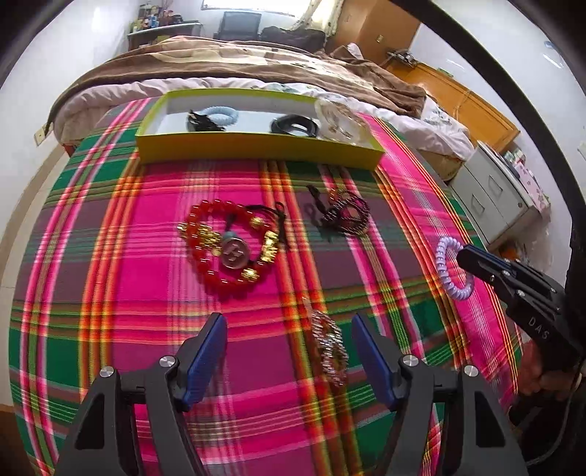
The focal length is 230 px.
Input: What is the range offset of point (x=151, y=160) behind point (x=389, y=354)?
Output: Just about 9.9 cm.
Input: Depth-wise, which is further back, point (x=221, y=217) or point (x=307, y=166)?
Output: That would be point (x=307, y=166).
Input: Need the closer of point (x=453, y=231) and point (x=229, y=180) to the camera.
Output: The closer one is point (x=229, y=180).
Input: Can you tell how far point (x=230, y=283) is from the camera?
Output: It's about 13.5 cm away.
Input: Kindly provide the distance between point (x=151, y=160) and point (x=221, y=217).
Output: Approximately 10.8 cm.
